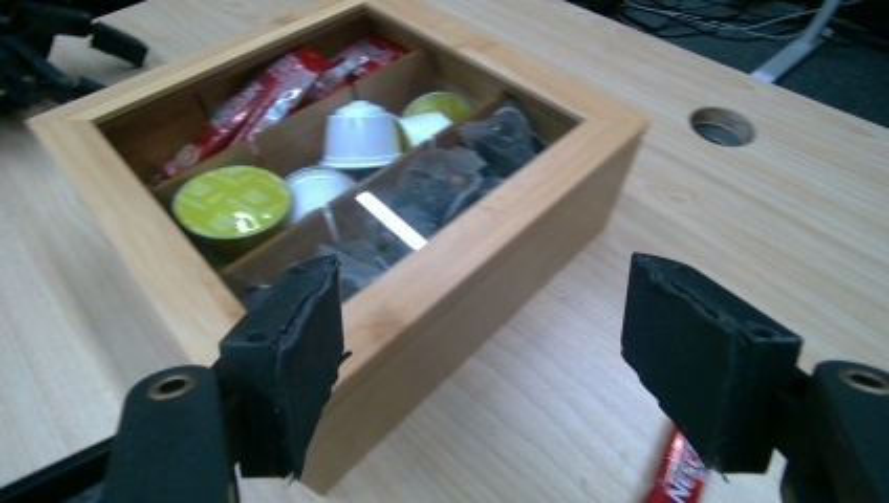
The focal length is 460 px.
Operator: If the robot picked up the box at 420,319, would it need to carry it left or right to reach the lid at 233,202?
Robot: Left
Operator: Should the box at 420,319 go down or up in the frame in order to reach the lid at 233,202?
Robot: Up
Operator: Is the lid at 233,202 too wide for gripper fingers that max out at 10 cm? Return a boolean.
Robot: False
